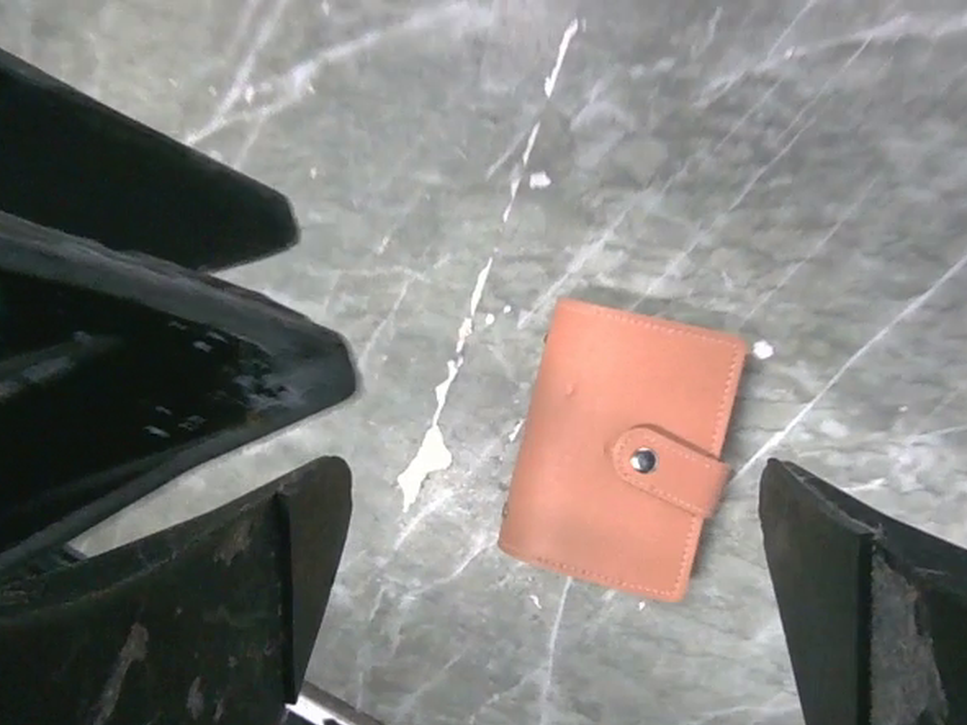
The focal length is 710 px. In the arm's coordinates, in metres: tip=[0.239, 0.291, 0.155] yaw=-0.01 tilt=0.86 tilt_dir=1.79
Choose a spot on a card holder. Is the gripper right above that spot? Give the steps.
Card holder: pixel (617, 481)
Where the gripper would land: (648, 428)
Gap right in the picture ~ -0.013 m
Gap up in the picture ~ -0.021 m
Picture right, in the arm's axes = (cos(yaw), sin(yaw)) = (cos(-0.01), sin(-0.01)) = (1.000, -0.010)
Picture up, in the arm's axes = (-sin(yaw), cos(yaw)) = (0.010, 1.000)
Move = gap right * picture right + gap up * picture up = -0.013 * (1.000, -0.010) + (-0.021) * (0.010, 1.000) = (-0.013, -0.021) m
New position = tip + move = (0.239, 0.291) + (-0.013, -0.021) = (0.226, 0.270) m
Distance to move = sqrt((-0.013)**2 + (-0.021)**2) = 0.025 m
Lined up (within 0.02 m)? 0.025 >= 0.02, so no
